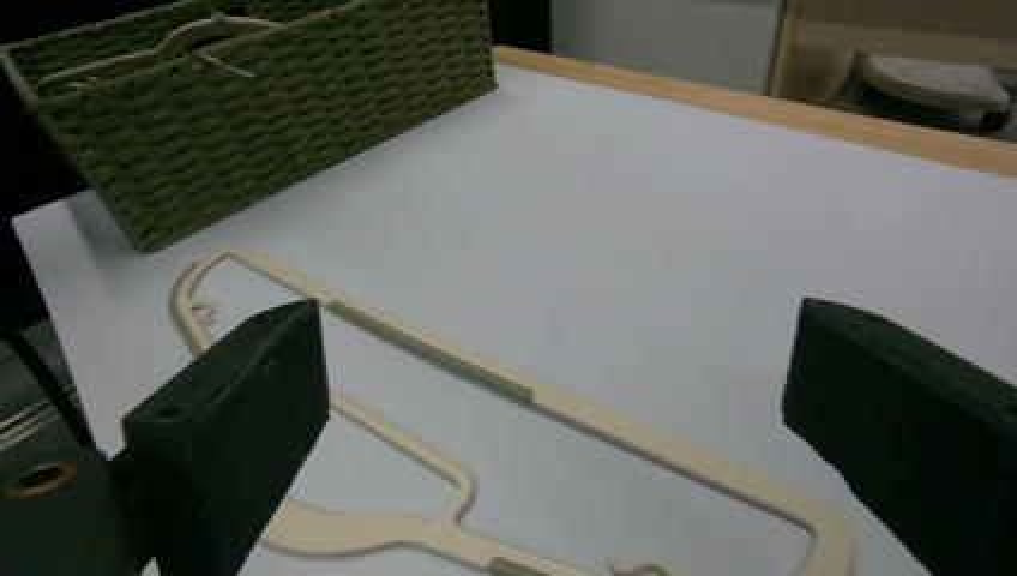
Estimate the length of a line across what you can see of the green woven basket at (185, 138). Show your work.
Actual size ≈ 36.4 cm
Edge pixels: (64, 152), (487, 46)
Size in the image = sqrt((487 - 64)^2 + (152 - 46)^2) = 436 px
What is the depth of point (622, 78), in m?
0.582
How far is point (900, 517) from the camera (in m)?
0.073
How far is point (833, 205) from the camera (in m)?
0.336
